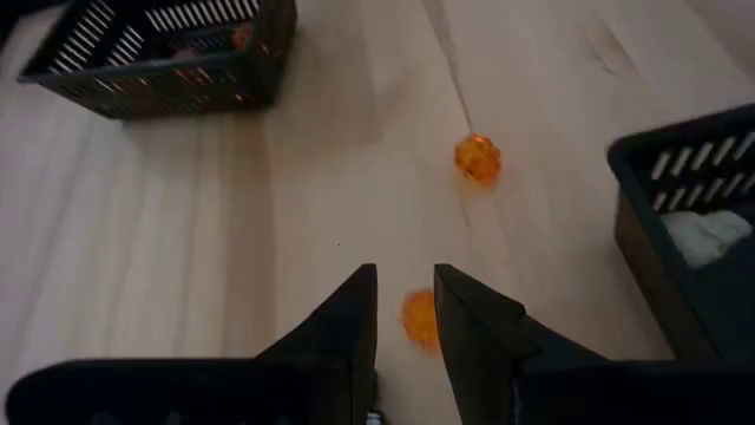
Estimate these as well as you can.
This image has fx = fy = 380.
the orange ball at pixel (478, 154) width across - 19 millimeters
the orange ball at pixel (478, 154) depth - 180 millimeters
